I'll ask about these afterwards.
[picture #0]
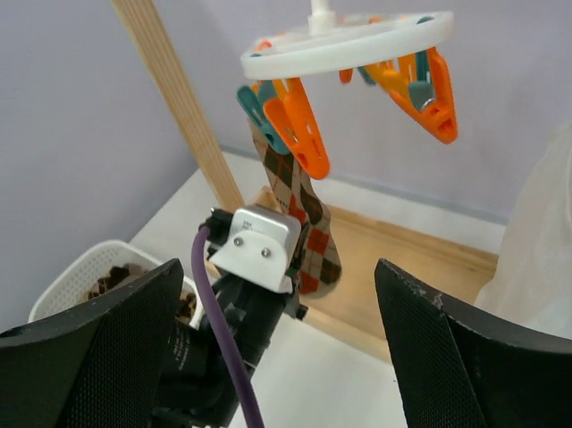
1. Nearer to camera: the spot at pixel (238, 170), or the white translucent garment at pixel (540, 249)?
The white translucent garment at pixel (540, 249).
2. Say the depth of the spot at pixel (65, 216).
Its depth is about 802 mm.
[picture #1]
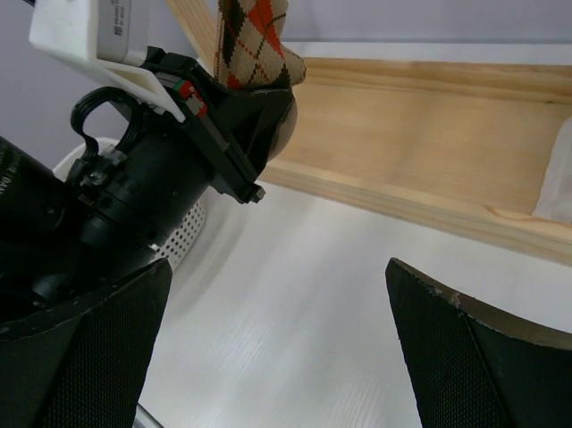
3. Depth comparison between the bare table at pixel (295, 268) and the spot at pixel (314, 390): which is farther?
Farther: the bare table at pixel (295, 268)
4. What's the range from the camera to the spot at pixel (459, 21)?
Roughly 580 mm from the viewpoint.
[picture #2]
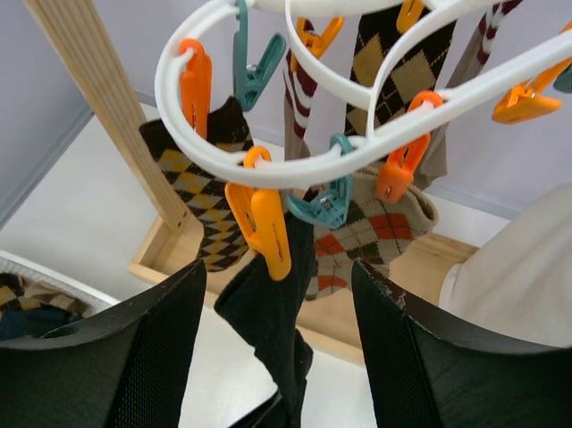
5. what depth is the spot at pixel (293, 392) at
Close to 253 mm.
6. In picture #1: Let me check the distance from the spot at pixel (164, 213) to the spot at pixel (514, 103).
They're about 491 mm apart.
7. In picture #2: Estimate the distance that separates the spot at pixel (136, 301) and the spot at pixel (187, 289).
I get 25 mm.
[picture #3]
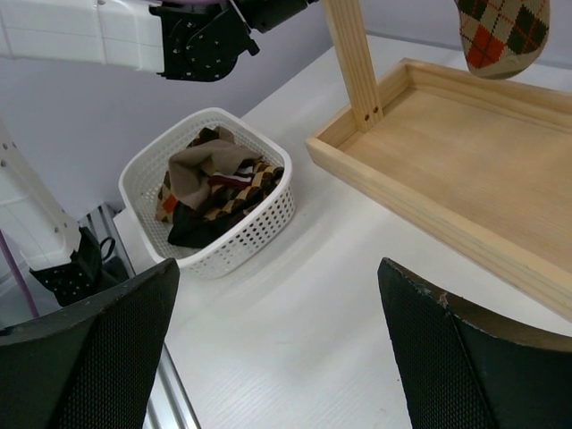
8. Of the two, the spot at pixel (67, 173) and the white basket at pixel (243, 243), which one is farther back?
I'd go with the spot at pixel (67, 173).
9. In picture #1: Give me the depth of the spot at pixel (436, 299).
102 mm or so.
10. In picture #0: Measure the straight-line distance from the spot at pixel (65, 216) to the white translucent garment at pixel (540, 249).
It comes to 894 mm.
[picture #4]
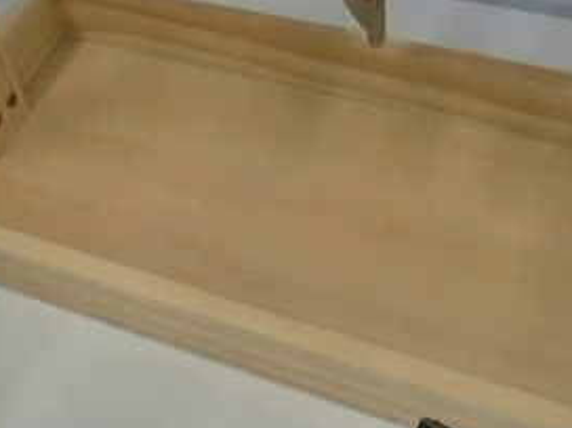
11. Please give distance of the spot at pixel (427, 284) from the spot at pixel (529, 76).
About 144 mm.
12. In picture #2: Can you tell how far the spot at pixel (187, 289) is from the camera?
I'd say 121 mm.
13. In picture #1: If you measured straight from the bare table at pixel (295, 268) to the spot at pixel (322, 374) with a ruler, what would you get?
About 135 mm.
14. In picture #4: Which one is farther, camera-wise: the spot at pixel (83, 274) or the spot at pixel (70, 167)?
The more distant is the spot at pixel (70, 167).
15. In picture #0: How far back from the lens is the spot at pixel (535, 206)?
Estimated at 405 mm.
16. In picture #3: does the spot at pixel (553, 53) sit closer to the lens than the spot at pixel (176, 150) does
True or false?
True
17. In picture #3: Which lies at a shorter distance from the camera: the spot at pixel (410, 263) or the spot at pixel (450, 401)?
The spot at pixel (450, 401) is nearer.
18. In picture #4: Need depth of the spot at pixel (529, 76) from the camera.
Looks like 540 mm.
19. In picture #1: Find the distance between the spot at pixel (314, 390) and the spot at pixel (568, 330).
They're about 253 mm apart.
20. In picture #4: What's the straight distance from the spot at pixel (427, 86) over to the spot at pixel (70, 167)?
My estimate is 246 mm.
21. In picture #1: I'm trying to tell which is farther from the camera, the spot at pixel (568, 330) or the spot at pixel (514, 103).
Looks like the spot at pixel (514, 103).
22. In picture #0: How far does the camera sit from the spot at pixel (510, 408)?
About 63 mm.
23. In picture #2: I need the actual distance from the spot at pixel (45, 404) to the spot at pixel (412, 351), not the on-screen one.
I'd say 72 mm.
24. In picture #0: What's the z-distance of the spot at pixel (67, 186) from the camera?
Estimated at 787 mm.
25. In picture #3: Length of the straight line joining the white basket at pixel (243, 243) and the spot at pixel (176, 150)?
I'd say 326 mm.
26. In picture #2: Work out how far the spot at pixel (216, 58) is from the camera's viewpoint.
623 mm or so.
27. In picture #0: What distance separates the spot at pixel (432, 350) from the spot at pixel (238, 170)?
That's roughly 904 mm.
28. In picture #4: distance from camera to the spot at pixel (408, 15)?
Somewhere near 659 mm.
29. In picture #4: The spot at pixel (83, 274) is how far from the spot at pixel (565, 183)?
It's about 303 mm.
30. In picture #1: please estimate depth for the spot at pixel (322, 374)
382 mm.
